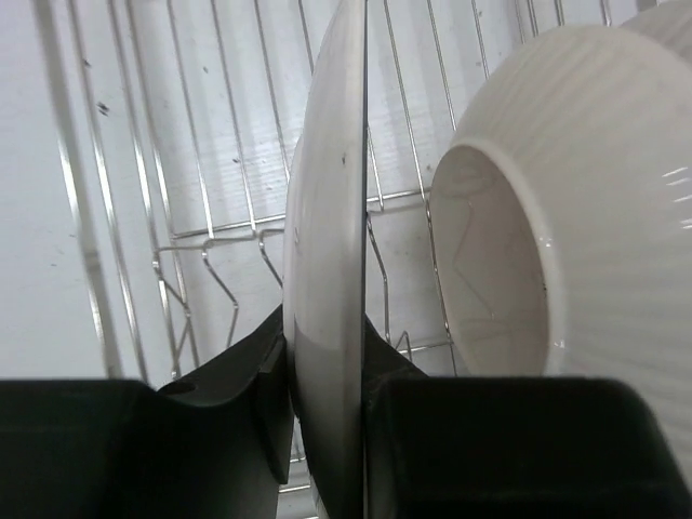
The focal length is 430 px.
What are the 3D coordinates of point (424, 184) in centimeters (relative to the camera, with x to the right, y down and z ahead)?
(6.5, -6.0, 31.9)

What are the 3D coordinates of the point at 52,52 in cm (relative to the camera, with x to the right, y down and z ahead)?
(-21.3, -15.8, 31.4)

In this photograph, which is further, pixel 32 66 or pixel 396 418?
pixel 32 66

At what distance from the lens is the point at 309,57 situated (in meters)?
0.314

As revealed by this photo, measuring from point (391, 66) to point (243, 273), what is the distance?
0.626 feet

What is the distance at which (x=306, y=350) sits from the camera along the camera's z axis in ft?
0.292

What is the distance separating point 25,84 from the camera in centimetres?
31.4

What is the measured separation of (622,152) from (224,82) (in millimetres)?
276

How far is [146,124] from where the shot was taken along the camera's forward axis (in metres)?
0.316

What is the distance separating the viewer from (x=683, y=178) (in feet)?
0.370

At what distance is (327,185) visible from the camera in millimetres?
84

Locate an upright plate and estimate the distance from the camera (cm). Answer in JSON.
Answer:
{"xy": [330, 216], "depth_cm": 8.4}

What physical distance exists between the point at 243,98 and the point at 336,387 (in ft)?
0.933

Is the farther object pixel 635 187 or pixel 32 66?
pixel 32 66

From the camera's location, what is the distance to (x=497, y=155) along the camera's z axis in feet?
0.544

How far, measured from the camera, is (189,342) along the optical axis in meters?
0.320

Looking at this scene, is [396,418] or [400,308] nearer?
[396,418]

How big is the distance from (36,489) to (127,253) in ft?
1.050
